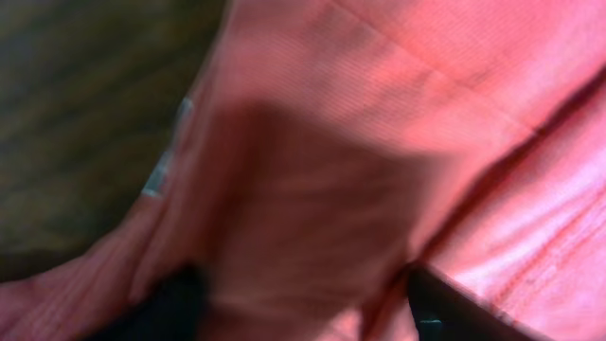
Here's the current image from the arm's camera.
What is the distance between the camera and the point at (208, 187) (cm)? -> Maybe 9.9cm.
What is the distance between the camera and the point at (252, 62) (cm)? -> Maybe 9.4cm.
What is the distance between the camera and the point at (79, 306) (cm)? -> Maybe 9.9cm.
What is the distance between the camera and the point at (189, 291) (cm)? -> Maybe 8.0cm.
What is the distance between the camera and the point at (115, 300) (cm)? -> Maybe 9.9cm.
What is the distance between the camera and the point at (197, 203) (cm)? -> Maybe 9.8cm.
